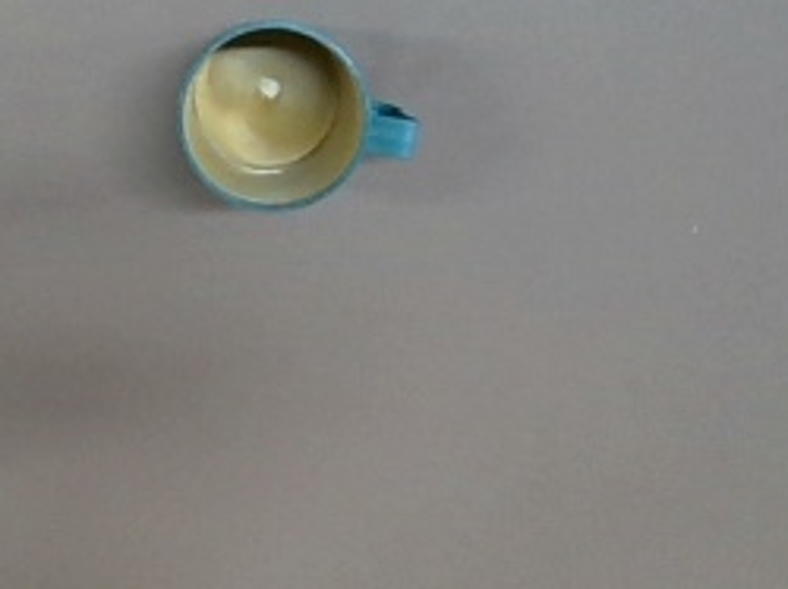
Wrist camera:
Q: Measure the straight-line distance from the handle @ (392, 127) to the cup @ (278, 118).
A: 58mm.
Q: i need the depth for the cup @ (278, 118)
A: 616mm.
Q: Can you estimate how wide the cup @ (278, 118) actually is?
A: 95mm.
